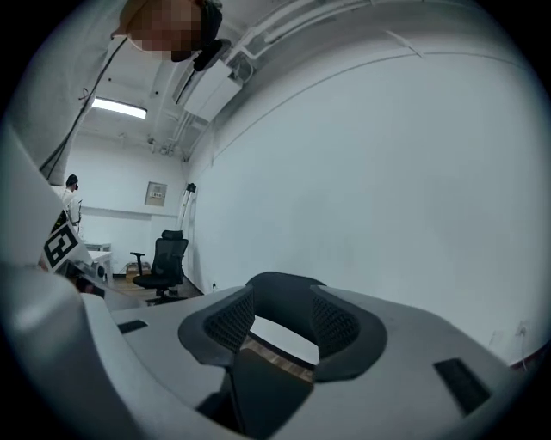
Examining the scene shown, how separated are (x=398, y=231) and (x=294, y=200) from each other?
21.92 inches

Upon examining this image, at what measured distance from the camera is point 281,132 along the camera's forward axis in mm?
895

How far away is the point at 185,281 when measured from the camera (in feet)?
6.976

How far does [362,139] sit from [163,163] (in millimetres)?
3641

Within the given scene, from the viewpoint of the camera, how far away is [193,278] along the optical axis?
6.370 ft

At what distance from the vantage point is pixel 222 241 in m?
1.282

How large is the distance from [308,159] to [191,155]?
3.109m

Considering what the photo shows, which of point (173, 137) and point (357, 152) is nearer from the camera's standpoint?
point (357, 152)

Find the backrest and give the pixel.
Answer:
(285,296)

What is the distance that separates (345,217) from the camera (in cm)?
57.8

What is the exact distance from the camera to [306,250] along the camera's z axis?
69.6cm

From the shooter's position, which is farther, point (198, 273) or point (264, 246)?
point (198, 273)

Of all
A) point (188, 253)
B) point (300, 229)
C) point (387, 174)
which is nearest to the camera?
point (387, 174)

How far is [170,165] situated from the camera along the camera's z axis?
2.408 metres

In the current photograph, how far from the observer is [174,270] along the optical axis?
4.593 feet

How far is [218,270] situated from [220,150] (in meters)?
1.539

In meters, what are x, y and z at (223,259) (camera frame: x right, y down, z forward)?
(-0.562, 0.403, 1.250)

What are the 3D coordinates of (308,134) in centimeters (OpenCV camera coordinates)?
(19.8, -56.3, 74.4)
